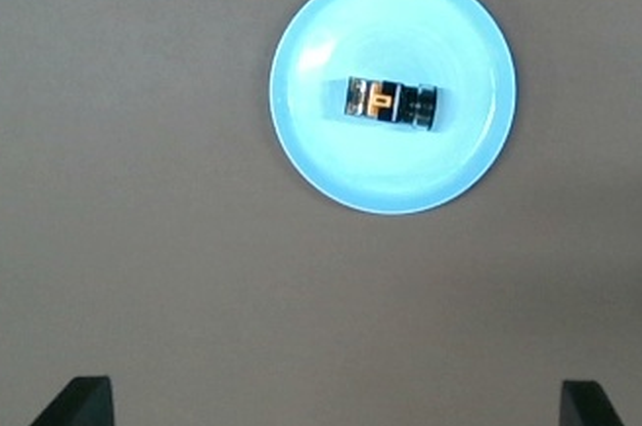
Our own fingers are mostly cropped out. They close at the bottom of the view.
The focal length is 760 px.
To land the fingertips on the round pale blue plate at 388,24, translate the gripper 0.5 inches to the right, 4.3 inches up and 17.0 inches forward.
